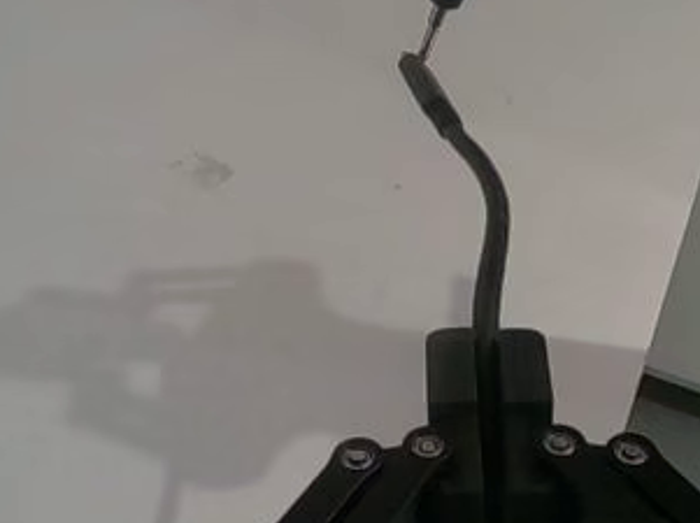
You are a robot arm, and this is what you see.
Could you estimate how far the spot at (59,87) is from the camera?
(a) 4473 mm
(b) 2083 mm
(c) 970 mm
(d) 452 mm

(d)

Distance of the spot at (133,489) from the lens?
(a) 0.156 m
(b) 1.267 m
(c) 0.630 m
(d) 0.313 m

(d)

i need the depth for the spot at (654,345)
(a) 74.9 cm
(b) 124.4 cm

(b)

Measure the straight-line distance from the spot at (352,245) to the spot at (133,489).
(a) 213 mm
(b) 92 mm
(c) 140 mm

(c)

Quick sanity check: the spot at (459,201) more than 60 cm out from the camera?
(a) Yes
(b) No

(b)

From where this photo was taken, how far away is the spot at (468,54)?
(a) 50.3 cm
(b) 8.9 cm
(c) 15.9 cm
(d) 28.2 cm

(a)

